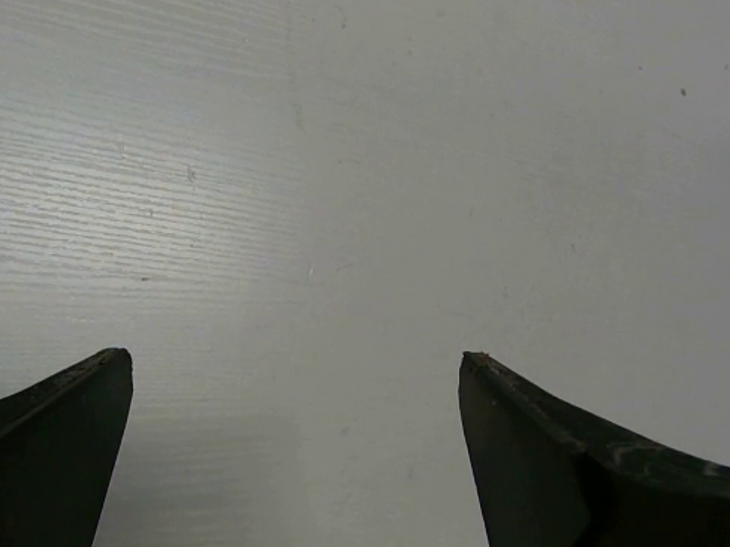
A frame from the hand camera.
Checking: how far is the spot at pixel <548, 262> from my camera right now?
Roughly 15.2 in from the viewpoint.

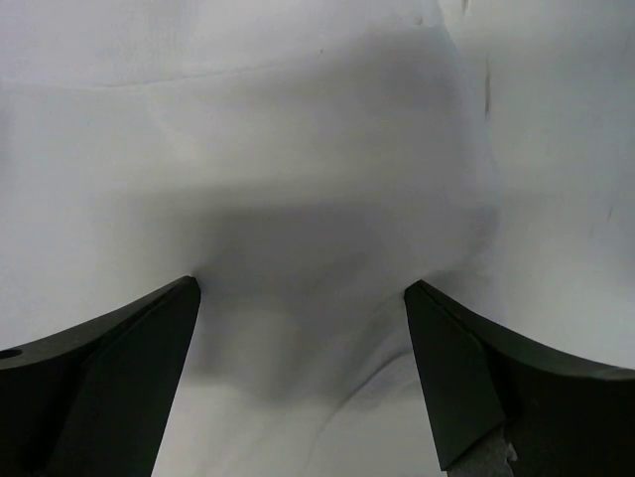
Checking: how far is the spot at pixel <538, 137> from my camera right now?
Roughly 4.9 in from the viewpoint.

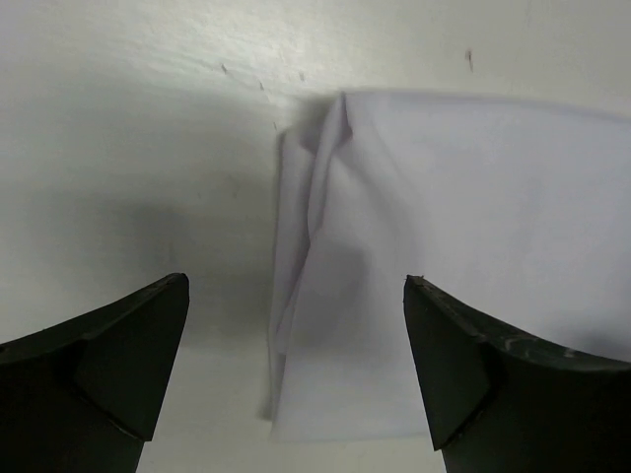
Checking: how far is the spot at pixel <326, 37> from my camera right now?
Roughly 7.2 in from the viewpoint.

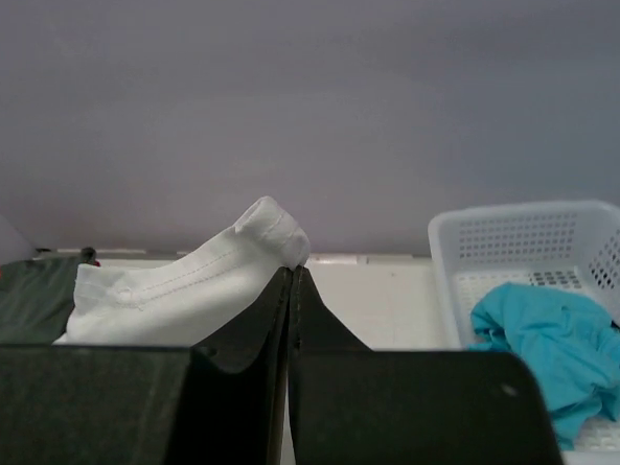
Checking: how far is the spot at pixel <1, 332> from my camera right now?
Roughly 27.0 in from the viewpoint.

